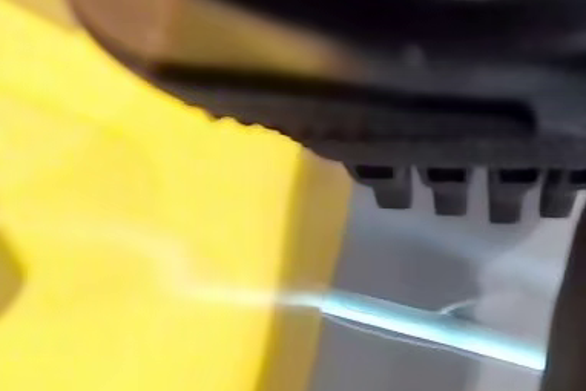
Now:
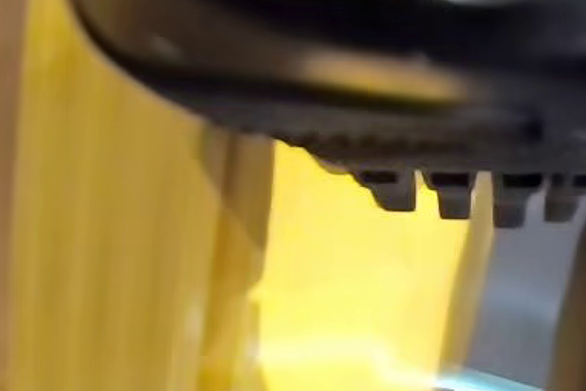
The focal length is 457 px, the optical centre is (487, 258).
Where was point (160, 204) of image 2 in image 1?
out of view
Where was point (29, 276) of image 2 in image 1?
out of view
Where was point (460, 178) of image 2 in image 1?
on the gripper
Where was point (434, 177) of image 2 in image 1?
on the gripper
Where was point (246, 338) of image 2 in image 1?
out of view
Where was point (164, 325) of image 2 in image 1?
out of view
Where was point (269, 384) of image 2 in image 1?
out of view
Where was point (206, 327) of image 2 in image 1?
out of view
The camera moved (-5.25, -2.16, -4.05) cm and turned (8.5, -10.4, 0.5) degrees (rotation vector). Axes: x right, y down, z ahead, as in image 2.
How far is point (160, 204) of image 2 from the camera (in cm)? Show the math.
Match in image 1: out of view, so can't triangulate
Depth ≈ 9.9 cm
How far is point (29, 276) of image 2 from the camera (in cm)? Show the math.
Match in image 1: out of view, so can't triangulate
Depth ≈ 10.3 cm
